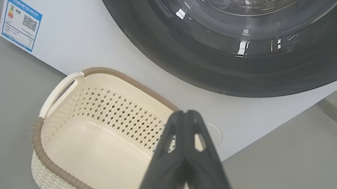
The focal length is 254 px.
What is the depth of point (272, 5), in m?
0.415
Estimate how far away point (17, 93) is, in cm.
50.7
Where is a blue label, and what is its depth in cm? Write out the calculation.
Location: (21, 22)
Edge pixels: (3, 18), (39, 28)
Span in the image = √((39 − 3)² + (28 − 18)²) = 37 px
Actual span ≈ 7.6 cm
Distance = focal length × actual span ÷ span in the image = 254 × 7.6 ÷ 37 = 52.2 cm
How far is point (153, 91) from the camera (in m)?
0.533
